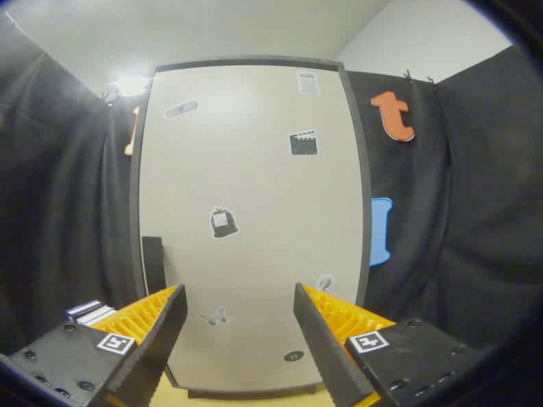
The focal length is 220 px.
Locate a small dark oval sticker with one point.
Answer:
[293,355]

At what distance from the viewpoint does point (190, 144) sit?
0.302 m

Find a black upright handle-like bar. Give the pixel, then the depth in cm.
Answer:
(153, 264), 26.9 cm

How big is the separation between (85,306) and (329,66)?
87.9cm

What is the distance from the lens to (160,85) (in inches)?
11.79

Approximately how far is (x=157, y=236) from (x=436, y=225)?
910 millimetres

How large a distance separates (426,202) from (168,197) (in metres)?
0.824

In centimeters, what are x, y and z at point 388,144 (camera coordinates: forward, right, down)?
(72.1, 43.5, -24.0)

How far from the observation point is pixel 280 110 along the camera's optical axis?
0.318 metres

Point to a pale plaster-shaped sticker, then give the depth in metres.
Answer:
(180, 109), 0.302 metres

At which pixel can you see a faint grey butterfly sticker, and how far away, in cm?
(214, 318), 29.0 cm

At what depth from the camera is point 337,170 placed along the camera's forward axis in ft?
1.057

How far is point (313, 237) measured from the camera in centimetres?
31.4

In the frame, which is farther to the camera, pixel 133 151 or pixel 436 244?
pixel 436 244

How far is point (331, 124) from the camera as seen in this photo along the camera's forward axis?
0.325 metres

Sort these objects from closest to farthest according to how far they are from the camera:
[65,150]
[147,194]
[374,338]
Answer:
[374,338]
[147,194]
[65,150]

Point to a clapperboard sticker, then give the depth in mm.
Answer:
(304, 142), 319 mm

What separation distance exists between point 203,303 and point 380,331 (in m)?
0.281

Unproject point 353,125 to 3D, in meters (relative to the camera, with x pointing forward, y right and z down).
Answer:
(0.327, 0.135, -0.142)

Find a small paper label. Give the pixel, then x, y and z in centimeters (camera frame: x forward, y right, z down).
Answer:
(308, 83), at (32.5, 6.7, -22.9)

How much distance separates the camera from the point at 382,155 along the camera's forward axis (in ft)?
2.398

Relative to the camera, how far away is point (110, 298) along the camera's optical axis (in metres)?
0.671

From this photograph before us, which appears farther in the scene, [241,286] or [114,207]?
[114,207]
